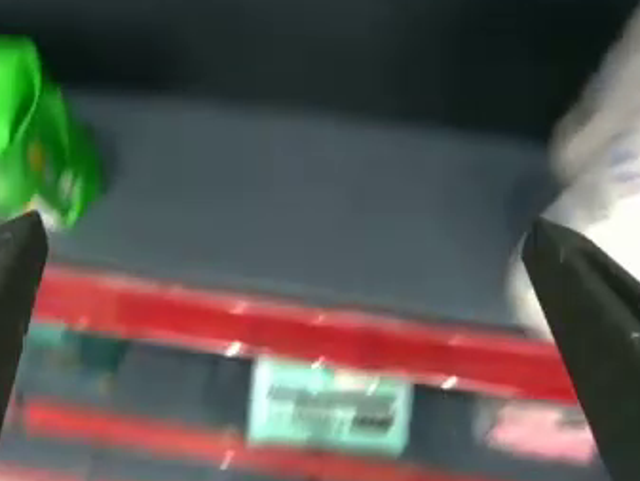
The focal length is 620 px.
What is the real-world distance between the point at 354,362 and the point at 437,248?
82mm

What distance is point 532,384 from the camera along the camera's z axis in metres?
0.366

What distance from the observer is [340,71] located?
0.434m

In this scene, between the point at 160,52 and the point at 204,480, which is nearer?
the point at 160,52

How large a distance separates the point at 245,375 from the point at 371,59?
1.333ft

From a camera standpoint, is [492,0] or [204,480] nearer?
[492,0]

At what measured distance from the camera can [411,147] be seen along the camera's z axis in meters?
0.409

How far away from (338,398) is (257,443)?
0.101 m

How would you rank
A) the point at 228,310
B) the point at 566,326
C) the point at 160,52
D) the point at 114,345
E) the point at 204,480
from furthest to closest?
the point at 204,480 → the point at 114,345 → the point at 160,52 → the point at 228,310 → the point at 566,326

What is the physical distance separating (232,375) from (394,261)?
0.396 metres

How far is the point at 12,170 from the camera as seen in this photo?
0.293 metres

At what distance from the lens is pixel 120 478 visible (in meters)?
0.944

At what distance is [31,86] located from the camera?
287mm

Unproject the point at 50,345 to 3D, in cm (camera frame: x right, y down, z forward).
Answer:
(-26.1, 10.2, 58.1)

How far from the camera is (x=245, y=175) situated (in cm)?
38.8

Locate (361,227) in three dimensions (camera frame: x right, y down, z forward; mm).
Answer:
(25, -8, 377)

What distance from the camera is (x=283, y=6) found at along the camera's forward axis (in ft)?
1.500

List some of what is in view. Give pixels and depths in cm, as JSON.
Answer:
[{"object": "grey shelf", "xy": [263, 198], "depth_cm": 38.1}]
